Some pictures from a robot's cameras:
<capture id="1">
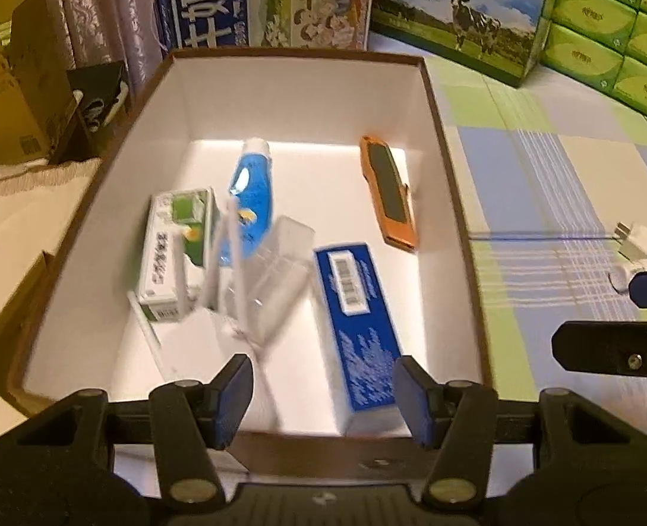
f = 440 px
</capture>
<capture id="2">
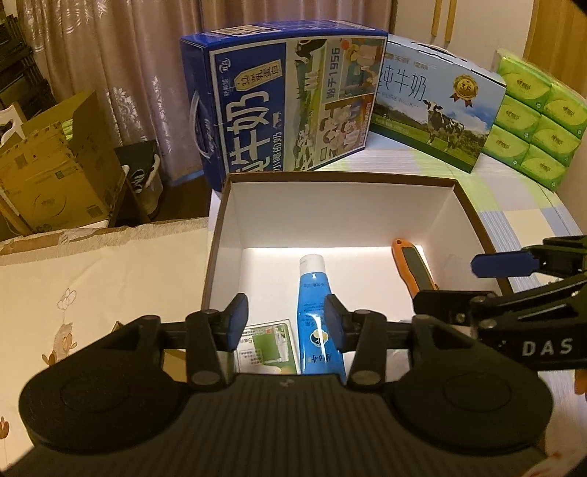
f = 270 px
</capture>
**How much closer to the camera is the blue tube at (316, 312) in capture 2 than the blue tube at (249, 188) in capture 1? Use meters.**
0.136 m

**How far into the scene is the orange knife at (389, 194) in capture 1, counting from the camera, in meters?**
approximately 0.404 m

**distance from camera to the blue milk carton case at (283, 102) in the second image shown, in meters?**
approximately 0.303 m

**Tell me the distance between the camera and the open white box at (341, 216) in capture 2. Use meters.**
approximately 0.294 m

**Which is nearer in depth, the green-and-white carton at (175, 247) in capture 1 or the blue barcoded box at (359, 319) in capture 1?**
the blue barcoded box

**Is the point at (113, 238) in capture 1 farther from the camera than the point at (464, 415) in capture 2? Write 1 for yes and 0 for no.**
1

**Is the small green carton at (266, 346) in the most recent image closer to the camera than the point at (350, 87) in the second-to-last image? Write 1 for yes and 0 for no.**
1

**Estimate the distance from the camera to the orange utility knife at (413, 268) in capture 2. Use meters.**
approximately 0.298 m

